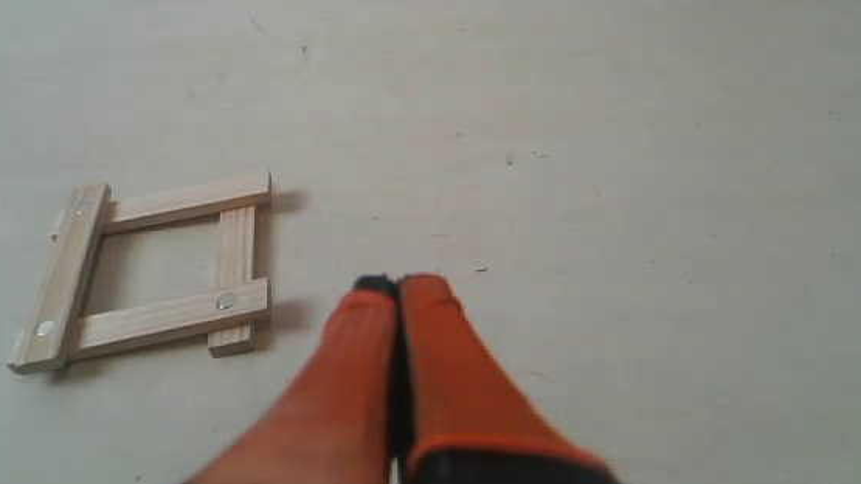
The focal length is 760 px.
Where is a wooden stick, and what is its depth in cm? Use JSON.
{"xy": [42, 349], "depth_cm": 31.9}
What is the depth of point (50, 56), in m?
0.550
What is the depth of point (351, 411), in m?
0.078
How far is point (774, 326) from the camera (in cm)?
31.8
